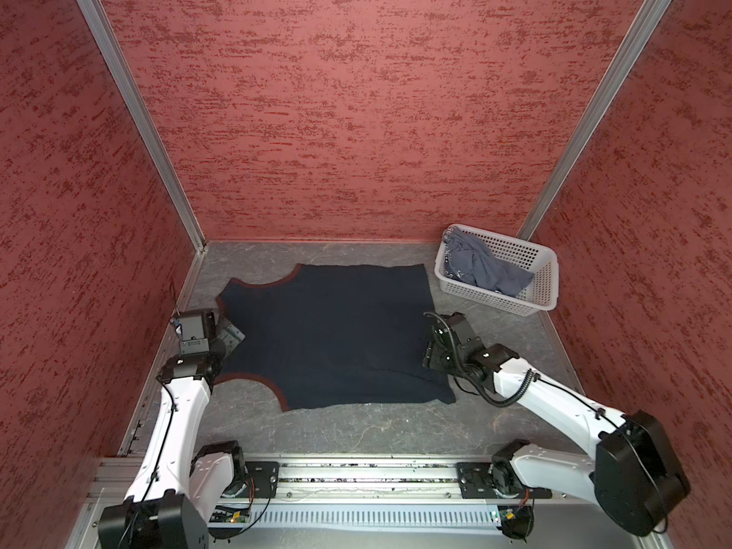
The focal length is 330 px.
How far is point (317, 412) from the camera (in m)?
0.853
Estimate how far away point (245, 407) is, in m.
0.861
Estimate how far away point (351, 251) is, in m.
1.218
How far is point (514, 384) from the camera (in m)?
0.561
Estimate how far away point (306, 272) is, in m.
1.146
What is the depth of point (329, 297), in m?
1.079
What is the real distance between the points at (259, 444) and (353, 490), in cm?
24.2
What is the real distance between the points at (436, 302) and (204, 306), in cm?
74.2
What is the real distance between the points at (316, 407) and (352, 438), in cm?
11.6
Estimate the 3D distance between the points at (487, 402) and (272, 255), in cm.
87.2
